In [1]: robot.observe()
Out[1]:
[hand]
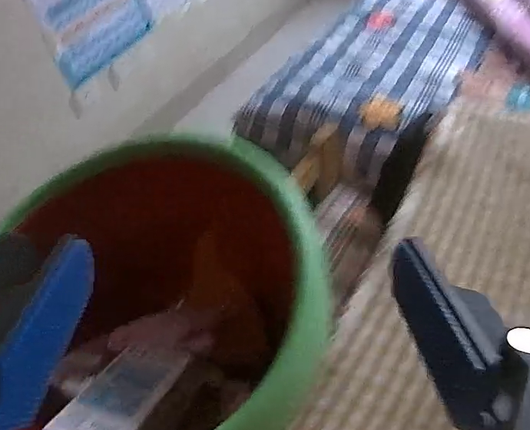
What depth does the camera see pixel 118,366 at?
~0.298 m.
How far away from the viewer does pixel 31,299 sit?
~0.100 m.
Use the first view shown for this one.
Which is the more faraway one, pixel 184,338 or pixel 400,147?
Pixel 400,147.
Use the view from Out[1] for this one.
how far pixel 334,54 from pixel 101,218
~0.811 m.
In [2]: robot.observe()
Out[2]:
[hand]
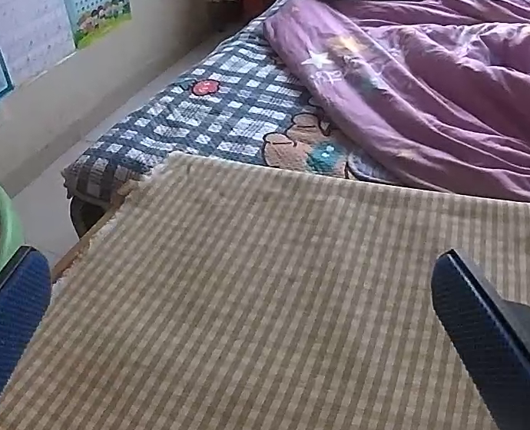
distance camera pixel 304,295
~0.340 m.
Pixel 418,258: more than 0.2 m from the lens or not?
Yes.
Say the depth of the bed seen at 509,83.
~0.970 m.
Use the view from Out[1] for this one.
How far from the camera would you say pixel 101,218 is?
~0.342 m.
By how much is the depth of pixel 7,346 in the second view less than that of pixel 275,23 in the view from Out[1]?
2.020 m.
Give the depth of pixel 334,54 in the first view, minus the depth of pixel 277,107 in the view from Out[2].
-0.166 m.
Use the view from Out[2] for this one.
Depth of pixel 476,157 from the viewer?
~0.883 m.
